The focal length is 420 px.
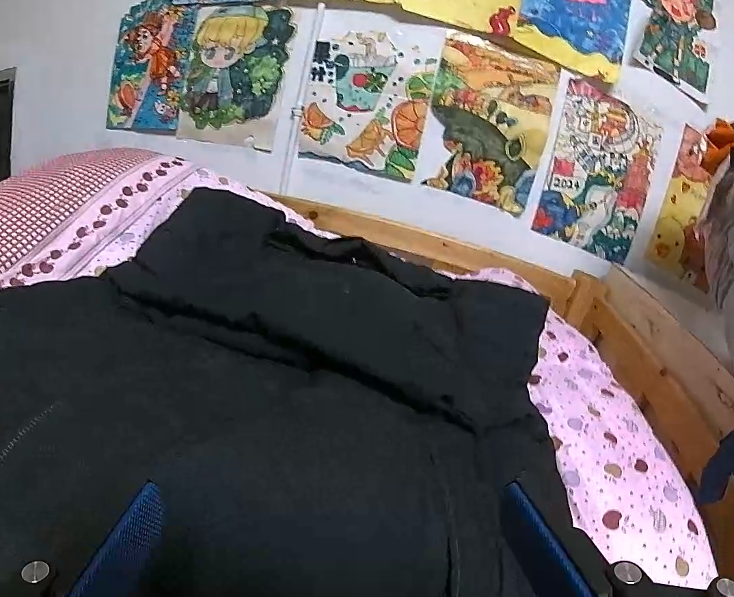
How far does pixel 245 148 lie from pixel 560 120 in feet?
2.318

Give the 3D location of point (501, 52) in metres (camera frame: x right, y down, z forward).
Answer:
(0.294, -0.533, 0.756)

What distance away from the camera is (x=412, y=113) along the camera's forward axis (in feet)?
2.752

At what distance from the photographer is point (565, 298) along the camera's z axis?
2.823 feet

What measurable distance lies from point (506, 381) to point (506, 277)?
34.1 cm

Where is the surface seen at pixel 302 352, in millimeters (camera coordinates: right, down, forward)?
(-54, 45, 351)

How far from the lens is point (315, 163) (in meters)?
0.906

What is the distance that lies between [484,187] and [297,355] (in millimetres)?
679

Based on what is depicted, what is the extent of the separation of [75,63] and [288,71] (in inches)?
26.22

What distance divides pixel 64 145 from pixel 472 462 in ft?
4.281

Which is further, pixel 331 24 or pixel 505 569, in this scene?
pixel 331 24

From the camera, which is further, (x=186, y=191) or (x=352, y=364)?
(x=186, y=191)

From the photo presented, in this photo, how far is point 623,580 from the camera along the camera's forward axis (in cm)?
5.9

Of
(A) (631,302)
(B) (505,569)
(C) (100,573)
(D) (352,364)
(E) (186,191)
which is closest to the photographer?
(C) (100,573)

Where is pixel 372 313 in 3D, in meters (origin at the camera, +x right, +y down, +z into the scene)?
(0.005, 0.014, 0.398)

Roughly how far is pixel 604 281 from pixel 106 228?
37.21 inches

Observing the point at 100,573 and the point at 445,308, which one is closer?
the point at 100,573

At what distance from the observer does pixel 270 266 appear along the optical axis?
1.461 feet

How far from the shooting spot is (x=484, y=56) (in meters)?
0.766

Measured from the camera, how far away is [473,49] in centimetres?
76.4

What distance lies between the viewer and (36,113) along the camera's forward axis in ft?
2.998

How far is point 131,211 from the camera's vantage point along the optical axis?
508mm

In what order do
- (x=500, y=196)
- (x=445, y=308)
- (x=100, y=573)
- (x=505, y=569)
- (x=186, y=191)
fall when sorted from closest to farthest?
(x=100, y=573)
(x=505, y=569)
(x=445, y=308)
(x=186, y=191)
(x=500, y=196)
